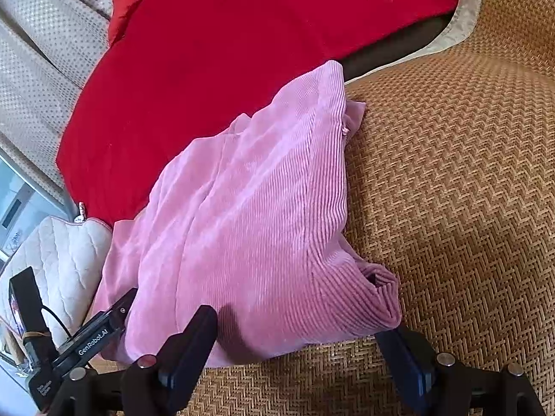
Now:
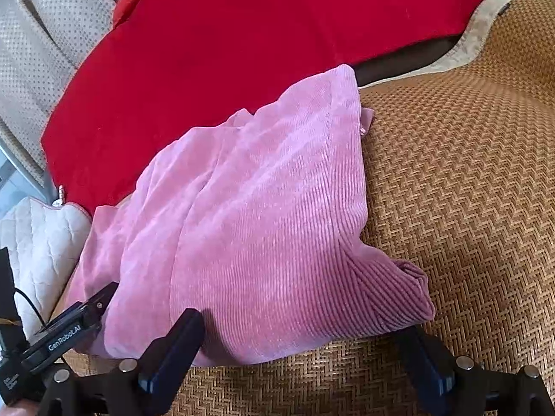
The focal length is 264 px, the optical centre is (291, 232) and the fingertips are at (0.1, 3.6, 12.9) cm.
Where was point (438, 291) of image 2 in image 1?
[424, 290]
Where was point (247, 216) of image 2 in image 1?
[237, 227]
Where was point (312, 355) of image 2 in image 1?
[304, 356]
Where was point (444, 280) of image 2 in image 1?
[431, 279]
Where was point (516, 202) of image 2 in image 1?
[510, 190]
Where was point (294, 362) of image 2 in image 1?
[288, 361]
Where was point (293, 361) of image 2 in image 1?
[287, 361]
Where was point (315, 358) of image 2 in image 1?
[307, 358]
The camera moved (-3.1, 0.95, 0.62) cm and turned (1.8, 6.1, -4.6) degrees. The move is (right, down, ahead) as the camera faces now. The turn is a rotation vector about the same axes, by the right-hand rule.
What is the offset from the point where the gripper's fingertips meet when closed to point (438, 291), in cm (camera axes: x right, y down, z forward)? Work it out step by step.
Match in image 1: (424, 290)
Lens distortion: too large to triangulate
Depth ≈ 14.8 cm
Right of the camera ≈ 9.5 cm
Down from the camera ≈ 3.8 cm
Offset = (right, down, depth) - fingertips = (9.5, 3.8, 14.8) - (0.1, 3.6, 12.9) = (9.4, 0.2, 1.9) cm
Between the fingers? no
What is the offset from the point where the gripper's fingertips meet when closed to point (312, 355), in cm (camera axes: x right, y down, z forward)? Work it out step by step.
Match in image 1: (304, 356)
Lens distortion: small
Corrected for the turn = (304, 356) rotated by (-1.8, -6.1, 4.6) degrees = (265, 366)
Disparity in x = 265 - 312 = -47 px
Pixels from centre = 265 - 291 = -26 px
Depth = (focal length · move right - pixels from centre · move ahead) / disparity = (264 · (-3.1) - (-26) · 0.62) / (-47) = (-818.4 - (-16.12)) / (-47) = -802.28 / (-47) = 17.1 cm
Right of the camera ≈ 1.5 cm
Down from the camera ≈ 8.7 cm
Offset = (right, down, depth) - fingertips = (1.5, 8.7, 17.1) - (0.1, 3.6, 12.9) = (1.4, 5.1, 4.2) cm
Between the fingers? no
